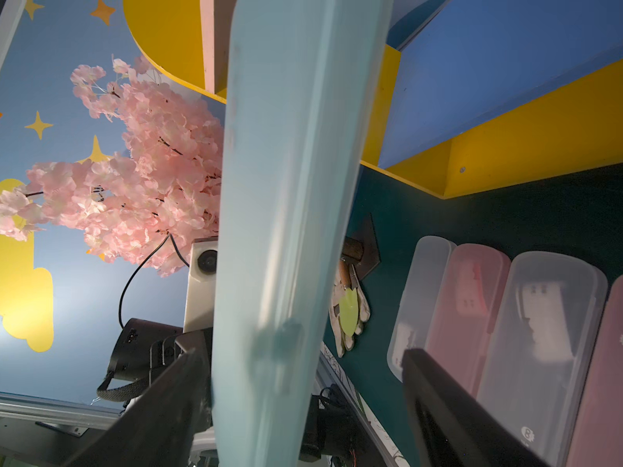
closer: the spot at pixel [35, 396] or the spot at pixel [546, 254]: The spot at pixel [546, 254]
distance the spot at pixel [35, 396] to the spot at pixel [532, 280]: 103.9 cm
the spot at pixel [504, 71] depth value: 24.5 cm
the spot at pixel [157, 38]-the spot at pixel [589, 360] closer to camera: The spot at pixel [589, 360]
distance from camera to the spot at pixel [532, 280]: 30.2 cm
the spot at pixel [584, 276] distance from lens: 26.5 cm
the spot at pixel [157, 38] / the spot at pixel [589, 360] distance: 55.3 cm
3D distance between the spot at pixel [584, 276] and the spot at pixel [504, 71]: 19.4 cm
